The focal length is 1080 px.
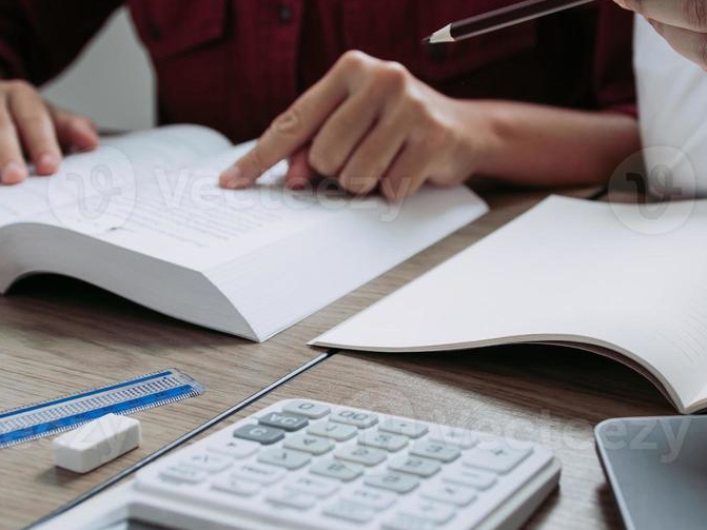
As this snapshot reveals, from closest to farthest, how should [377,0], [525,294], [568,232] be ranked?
1. [525,294]
2. [568,232]
3. [377,0]

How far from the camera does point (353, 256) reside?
749 millimetres

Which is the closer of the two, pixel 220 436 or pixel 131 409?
pixel 220 436

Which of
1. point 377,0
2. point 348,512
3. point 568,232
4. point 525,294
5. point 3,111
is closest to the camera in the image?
point 348,512

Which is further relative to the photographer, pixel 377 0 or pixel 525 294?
pixel 377 0

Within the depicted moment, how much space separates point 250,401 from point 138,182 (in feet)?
1.20

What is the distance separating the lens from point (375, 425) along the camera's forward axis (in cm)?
49

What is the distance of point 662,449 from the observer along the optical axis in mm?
462

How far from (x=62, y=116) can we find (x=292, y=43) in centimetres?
28

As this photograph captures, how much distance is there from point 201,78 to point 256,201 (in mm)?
528

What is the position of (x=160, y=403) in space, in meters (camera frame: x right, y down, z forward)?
(-0.10, 0.07, 0.57)

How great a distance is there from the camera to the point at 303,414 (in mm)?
500

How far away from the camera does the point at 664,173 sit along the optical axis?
34.6 inches

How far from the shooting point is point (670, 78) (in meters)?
0.89

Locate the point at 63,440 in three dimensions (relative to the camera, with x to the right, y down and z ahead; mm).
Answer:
(-130, 79, 505)

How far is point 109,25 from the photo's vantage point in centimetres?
219

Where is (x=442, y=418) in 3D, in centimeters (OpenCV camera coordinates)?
(4, 8, 53)

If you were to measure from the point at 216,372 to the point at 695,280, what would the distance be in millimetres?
283

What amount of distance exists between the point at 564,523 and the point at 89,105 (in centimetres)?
204

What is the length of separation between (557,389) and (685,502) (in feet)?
0.48

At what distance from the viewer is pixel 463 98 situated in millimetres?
1165

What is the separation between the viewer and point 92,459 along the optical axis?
1.64 feet

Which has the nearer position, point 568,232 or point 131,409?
point 131,409
